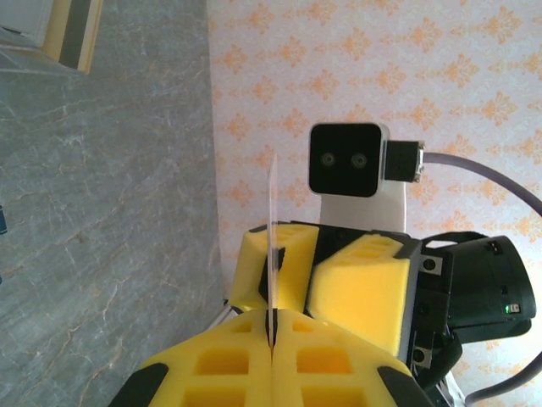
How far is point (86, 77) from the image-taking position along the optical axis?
351 millimetres

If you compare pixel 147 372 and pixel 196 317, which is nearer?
pixel 147 372

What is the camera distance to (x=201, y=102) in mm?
616

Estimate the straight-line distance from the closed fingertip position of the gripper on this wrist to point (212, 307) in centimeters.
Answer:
60.4

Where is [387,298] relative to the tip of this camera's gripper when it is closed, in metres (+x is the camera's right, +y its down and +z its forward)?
(0.039, -0.003, 0.017)

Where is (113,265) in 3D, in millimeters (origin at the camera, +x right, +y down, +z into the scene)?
(-180, 72, 390)

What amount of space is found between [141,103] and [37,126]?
0.544 ft

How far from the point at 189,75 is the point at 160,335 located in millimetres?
424

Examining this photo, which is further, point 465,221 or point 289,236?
point 465,221

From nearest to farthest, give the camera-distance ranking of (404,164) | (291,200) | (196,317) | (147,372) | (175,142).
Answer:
(147,372) < (404,164) < (175,142) < (196,317) < (291,200)

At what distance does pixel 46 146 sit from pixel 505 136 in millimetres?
689

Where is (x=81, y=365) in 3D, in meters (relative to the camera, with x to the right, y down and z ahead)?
(-0.192, 0.167, 0.343)

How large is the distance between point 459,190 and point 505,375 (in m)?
0.380

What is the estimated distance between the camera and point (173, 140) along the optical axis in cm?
52.1

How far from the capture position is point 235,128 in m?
0.716

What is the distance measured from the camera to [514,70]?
57.0 cm

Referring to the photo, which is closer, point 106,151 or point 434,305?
point 434,305

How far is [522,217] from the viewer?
588 millimetres

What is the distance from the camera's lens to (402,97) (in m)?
0.625

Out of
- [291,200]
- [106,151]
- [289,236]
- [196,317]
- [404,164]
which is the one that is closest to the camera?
[289,236]

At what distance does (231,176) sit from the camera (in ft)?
2.385

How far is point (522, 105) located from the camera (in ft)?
1.878

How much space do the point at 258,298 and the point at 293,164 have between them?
589 mm

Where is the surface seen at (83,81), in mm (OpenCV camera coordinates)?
(-193, -129, 347)

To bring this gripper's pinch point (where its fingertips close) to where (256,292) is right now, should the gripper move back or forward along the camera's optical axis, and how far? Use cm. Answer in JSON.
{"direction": "forward", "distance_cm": 2.4}

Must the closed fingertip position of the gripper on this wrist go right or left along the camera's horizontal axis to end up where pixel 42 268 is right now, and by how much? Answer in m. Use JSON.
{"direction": "left", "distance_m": 0.205}

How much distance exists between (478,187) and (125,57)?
23.96 inches
